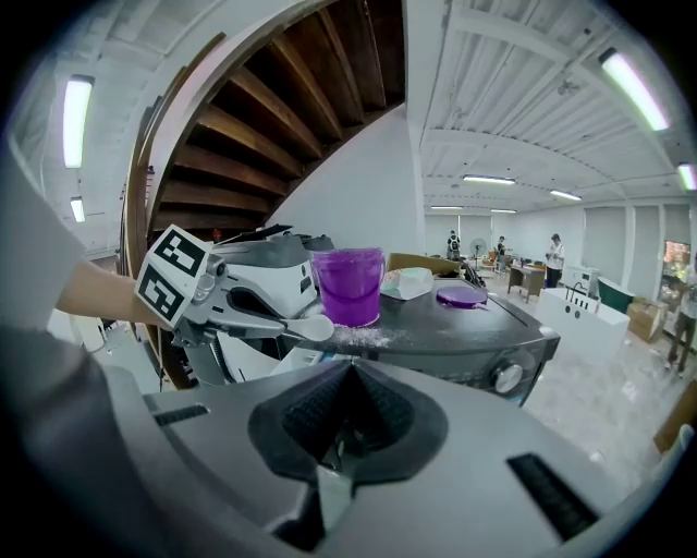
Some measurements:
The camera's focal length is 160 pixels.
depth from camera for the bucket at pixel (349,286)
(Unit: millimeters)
330 millimeters.
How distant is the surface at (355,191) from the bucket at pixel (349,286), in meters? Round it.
1.51 meters.
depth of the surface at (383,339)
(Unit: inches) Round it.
12 inches.
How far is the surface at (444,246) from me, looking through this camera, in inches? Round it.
197 inches.
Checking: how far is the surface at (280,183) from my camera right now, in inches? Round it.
60 inches.
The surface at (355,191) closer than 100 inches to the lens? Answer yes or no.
Yes.
